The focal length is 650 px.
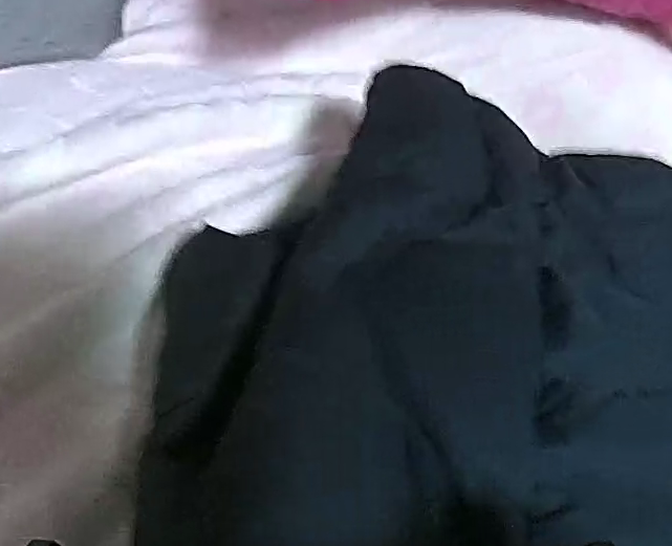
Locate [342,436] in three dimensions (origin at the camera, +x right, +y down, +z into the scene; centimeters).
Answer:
(0.2, 3.8, 14.6)

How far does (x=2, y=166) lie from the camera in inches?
10.18

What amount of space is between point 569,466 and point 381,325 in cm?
6.3

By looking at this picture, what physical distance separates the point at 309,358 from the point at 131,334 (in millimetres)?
91

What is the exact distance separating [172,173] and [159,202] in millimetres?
21

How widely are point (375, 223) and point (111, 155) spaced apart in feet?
0.478

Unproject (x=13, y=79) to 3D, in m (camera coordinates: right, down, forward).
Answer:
(-0.174, -0.112, 0.310)

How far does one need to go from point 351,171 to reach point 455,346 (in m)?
0.071

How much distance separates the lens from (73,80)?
0.319m

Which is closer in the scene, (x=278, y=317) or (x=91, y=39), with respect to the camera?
(x=278, y=317)

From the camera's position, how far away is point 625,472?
0.155 meters

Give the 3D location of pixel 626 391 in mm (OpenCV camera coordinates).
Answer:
(87, 33, 175)

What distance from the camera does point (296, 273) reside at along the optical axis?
17.6 cm

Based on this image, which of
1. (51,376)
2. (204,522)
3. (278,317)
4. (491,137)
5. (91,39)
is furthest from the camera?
(91,39)

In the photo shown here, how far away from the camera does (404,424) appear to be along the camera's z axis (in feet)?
0.499

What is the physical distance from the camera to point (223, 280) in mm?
176

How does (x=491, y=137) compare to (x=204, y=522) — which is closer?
(x=204, y=522)

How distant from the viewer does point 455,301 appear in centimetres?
18.5

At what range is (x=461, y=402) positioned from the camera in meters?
0.160

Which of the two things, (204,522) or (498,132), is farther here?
(498,132)

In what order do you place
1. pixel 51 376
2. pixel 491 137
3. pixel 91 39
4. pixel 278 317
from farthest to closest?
pixel 91 39 > pixel 491 137 > pixel 51 376 > pixel 278 317

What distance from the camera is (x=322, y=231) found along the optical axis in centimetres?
18.9

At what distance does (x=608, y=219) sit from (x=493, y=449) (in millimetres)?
115
